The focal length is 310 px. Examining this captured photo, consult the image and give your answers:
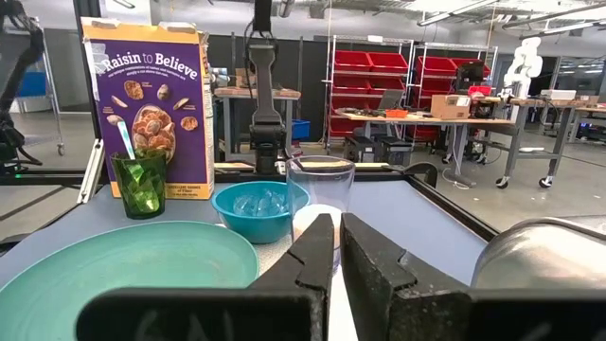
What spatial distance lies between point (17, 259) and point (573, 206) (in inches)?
141.24

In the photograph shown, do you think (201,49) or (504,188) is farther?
(504,188)

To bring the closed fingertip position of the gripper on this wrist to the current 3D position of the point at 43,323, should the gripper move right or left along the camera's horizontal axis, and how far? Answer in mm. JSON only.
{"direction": "left", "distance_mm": 256}

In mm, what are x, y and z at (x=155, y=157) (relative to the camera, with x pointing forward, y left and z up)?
(475, 233, 22)

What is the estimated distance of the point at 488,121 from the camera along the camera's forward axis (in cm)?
294.1

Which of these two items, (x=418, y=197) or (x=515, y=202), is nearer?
(x=418, y=197)

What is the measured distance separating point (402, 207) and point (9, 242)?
64.2cm

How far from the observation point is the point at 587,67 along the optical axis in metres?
4.44

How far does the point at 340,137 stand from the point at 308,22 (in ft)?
6.08

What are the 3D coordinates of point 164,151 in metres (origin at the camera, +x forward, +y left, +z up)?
(0.548, 0.253, 0.037)

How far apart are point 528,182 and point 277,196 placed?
373.4cm

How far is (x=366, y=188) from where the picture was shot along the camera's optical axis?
0.71 meters

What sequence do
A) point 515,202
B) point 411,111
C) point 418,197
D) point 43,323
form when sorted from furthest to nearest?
point 411,111 → point 515,202 → point 418,197 → point 43,323

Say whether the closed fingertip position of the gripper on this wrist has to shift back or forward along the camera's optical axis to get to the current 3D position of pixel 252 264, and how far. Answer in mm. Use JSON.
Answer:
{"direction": "forward", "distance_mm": 245}

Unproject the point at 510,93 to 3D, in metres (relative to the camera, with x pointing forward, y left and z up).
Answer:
(2.950, -2.014, 0.765)

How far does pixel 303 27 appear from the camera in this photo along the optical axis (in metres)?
4.40

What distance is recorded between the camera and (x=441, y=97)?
9.532 feet

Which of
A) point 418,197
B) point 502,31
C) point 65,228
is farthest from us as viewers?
point 502,31

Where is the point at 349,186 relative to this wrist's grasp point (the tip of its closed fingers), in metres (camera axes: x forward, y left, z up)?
(0.243, -0.042, 0.002)

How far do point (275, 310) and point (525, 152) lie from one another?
3.87 m

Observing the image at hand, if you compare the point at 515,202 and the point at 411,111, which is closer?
the point at 515,202

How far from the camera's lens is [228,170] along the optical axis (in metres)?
0.78

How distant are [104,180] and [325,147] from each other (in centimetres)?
333.6

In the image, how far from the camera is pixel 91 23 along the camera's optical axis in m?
0.47

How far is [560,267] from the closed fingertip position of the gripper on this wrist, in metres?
0.11

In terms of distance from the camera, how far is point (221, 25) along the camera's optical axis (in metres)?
4.15

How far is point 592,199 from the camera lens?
111.85 inches
